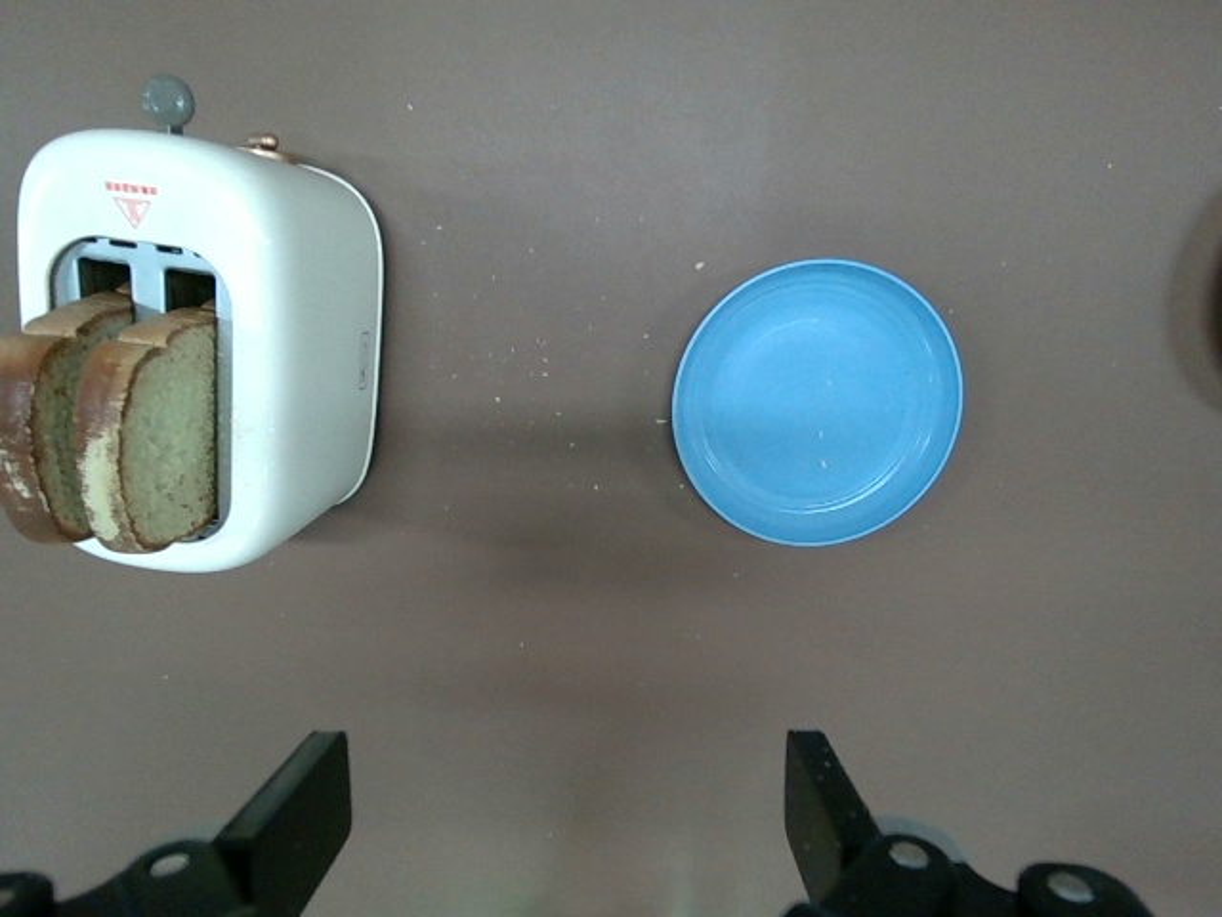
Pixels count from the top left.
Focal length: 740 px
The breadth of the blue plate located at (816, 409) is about 19.9 centimeters.
